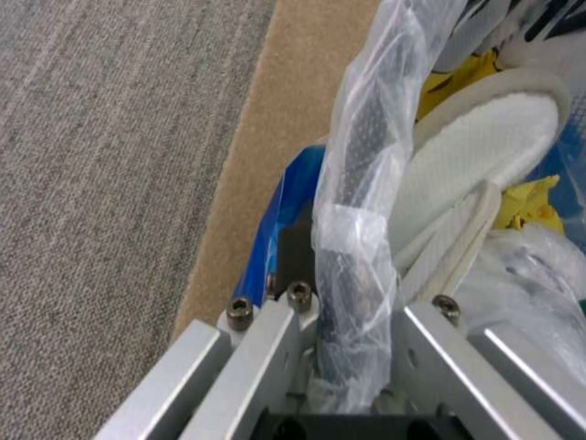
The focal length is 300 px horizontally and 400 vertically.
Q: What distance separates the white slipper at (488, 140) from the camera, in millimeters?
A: 153
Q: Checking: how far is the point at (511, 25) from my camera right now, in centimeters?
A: 13.8
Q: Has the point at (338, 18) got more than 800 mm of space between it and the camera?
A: Nope
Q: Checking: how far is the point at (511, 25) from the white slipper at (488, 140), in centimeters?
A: 4.0
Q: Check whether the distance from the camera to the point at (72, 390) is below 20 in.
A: Yep
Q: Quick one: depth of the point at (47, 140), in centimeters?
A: 37.0
